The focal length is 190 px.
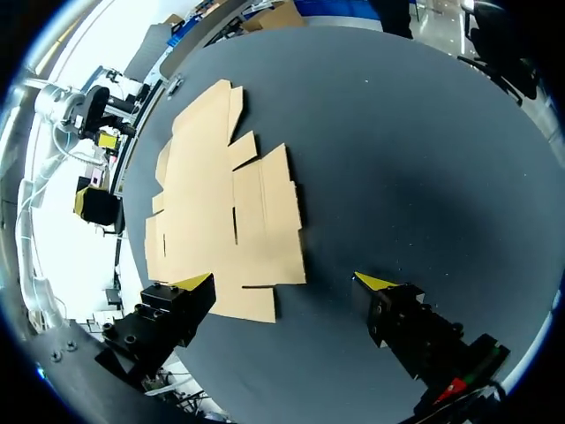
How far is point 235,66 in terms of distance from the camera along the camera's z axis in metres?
0.290

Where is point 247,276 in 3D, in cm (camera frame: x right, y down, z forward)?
(-4.0, 7.0, 19.2)

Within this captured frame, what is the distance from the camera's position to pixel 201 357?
21.8cm

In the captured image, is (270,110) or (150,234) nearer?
(270,110)

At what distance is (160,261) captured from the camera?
0.981 feet

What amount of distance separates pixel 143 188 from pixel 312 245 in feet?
1.605

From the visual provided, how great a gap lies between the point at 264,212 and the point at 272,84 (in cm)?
18.9

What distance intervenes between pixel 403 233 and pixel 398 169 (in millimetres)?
55

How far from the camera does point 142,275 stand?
0.350 meters

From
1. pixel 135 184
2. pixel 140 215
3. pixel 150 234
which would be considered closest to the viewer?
pixel 150 234

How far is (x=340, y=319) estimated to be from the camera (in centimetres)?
14.0

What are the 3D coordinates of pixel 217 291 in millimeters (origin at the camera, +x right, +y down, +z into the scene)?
(-85, 101, 211)

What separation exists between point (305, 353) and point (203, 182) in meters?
0.258

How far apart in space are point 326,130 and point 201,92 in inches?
13.44

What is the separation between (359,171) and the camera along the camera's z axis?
15.3 centimetres

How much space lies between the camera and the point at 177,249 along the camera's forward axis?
0.879 ft

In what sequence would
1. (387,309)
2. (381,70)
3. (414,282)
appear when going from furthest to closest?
1. (381,70)
2. (414,282)
3. (387,309)

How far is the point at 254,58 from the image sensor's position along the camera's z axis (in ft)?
0.866

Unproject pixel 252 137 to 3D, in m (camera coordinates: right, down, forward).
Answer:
(-0.041, -0.094, 0.219)

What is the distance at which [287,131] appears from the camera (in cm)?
19.7

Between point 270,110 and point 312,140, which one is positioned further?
point 270,110

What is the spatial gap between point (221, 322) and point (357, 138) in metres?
0.268

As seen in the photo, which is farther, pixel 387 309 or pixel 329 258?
pixel 329 258
